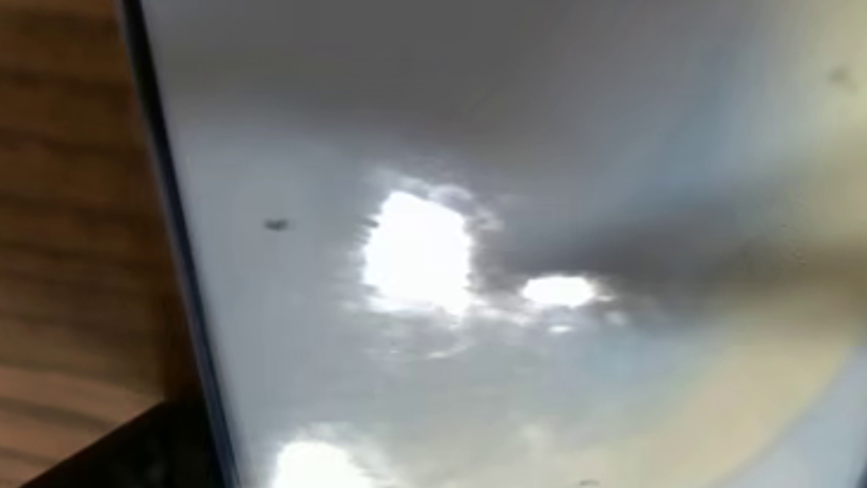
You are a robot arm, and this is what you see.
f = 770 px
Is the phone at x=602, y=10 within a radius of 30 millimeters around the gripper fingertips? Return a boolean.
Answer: false
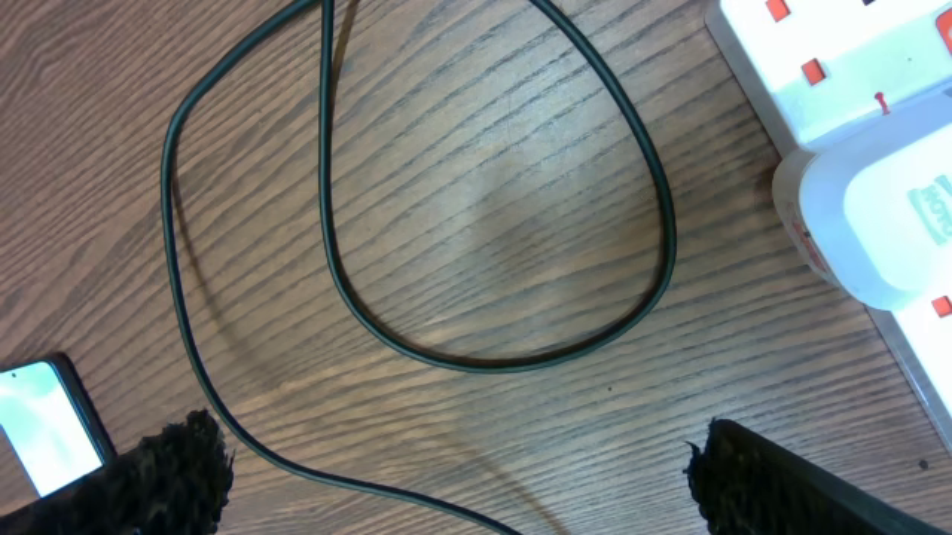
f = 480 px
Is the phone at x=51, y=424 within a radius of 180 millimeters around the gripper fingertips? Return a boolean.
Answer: false
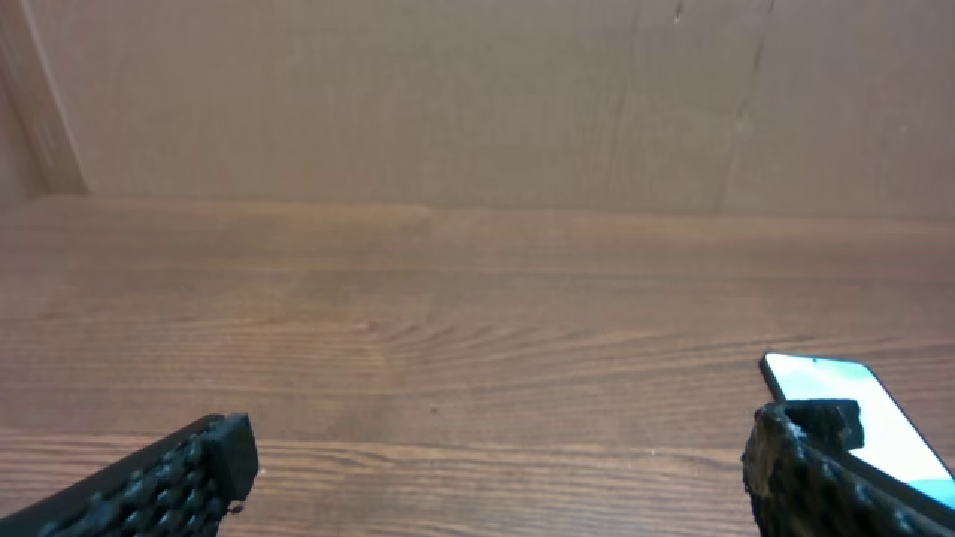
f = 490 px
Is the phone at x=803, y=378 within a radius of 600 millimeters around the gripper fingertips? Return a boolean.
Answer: true
